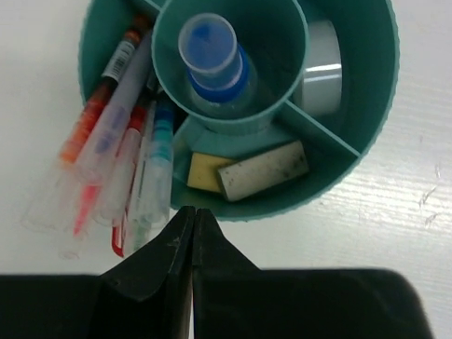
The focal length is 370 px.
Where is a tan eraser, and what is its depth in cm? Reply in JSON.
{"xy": [242, 179], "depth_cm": 21.3}
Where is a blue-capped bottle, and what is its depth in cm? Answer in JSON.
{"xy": [210, 72], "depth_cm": 12.3}
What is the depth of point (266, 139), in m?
0.224
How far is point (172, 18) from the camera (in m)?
0.152
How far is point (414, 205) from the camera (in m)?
0.249
